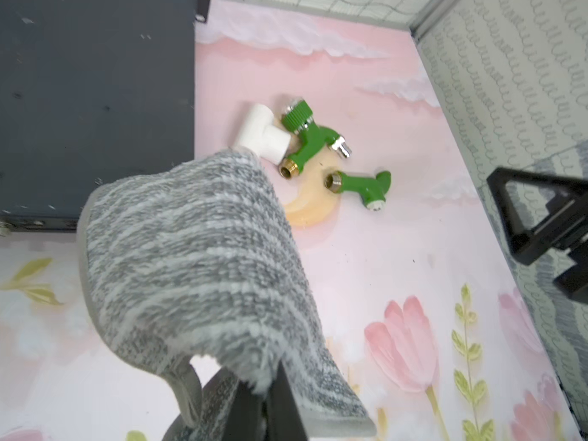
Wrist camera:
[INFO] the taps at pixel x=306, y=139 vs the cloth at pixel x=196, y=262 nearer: cloth
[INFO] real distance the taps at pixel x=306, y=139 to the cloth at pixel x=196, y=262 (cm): 29.6
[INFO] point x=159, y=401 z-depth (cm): 23.2
